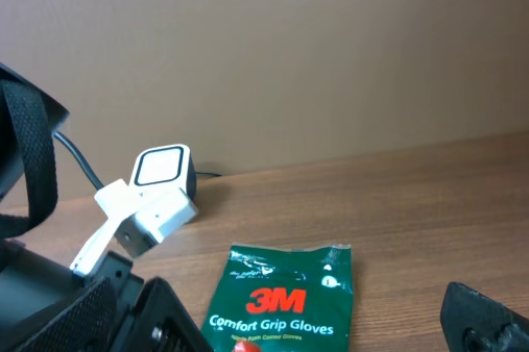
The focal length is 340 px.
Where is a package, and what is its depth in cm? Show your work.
Location: (283, 300)
Endpoints: (211, 303), (352, 304)
Size in pixels = √((352 - 211)² + (304 - 303)²) = 141 px
Real size ≈ 13.4 cm
Depth = focal length × real size / size in pixels = 340 × 13.4 / 141 = 32.3 cm
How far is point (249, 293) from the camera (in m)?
0.333
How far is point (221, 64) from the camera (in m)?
0.558
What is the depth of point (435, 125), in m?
0.612
